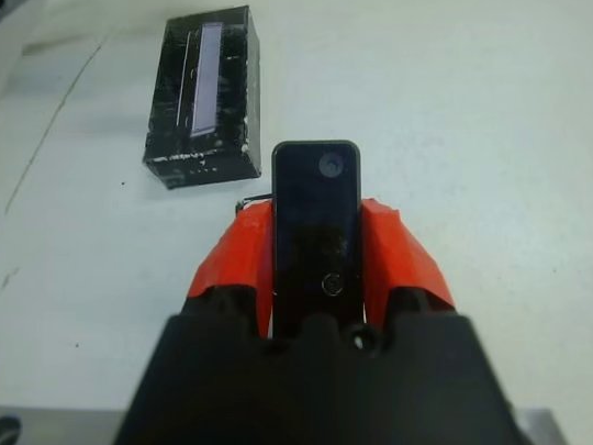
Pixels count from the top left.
Compute the depth of point x=405, y=54 in camera coordinates. Give it in mm. 206mm
I need to know which of point x=588, y=219 and point x=395, y=231 is farther from the camera. Point x=588, y=219
Could you figure out which of point x=164, y=47 and point x=89, y=382 is farther away? Point x=164, y=47
